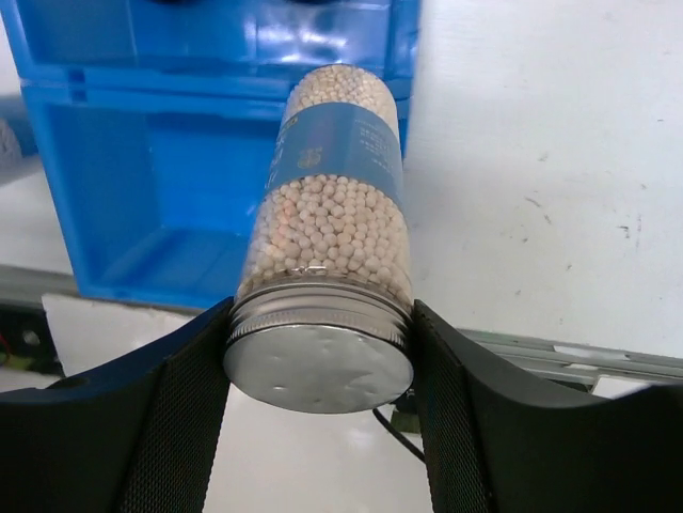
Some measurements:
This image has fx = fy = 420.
depth of the surface at (478, 315) relative to the surface at (133, 33), how much more
Report lengths in cm. Just the number.
Answer:
9.2
Which one is closer to the lens, the surface at (633, 358) or the surface at (422, 77), in this image?
Answer:
surface at (422, 77)
Find the depth of the surface at (507, 306). Report lengths in cm. Just the number.
Answer:
41.1
